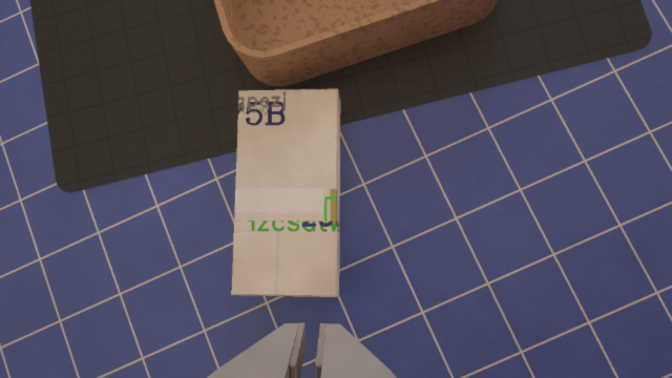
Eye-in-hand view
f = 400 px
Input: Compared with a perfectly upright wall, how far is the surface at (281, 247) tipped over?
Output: Approximately 90°.
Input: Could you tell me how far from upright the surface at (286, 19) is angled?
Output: Approximately 90°.
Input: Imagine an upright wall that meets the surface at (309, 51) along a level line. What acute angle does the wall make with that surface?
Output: Approximately 0°.
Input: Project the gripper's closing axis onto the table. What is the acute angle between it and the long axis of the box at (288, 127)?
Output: Approximately 90°.
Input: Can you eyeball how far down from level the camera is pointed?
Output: Approximately 82°.
